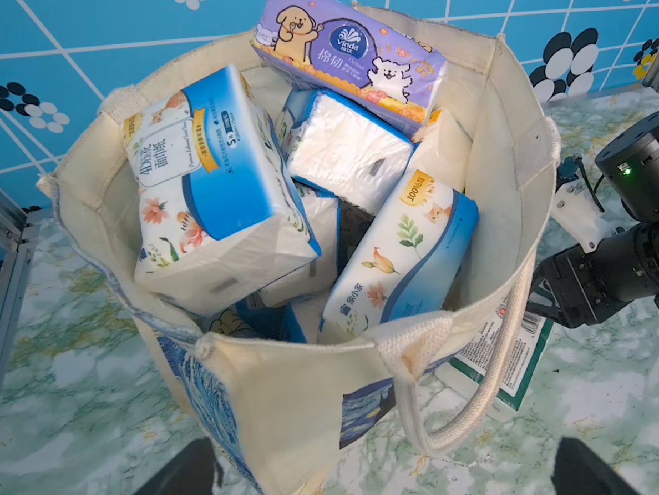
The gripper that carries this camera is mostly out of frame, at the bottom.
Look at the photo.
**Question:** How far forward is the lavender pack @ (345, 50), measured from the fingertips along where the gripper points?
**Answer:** approx. 23.7 centimetres

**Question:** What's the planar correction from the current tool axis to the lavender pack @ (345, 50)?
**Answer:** left by 2.3 centimetres and up by 8.5 centimetres

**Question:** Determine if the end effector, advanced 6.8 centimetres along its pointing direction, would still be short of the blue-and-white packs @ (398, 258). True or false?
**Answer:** true

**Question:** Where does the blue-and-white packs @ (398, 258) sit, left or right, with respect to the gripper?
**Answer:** right

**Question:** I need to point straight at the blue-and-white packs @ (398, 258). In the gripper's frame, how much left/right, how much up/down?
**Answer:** right by 1.4 centimetres and down by 3.3 centimetres

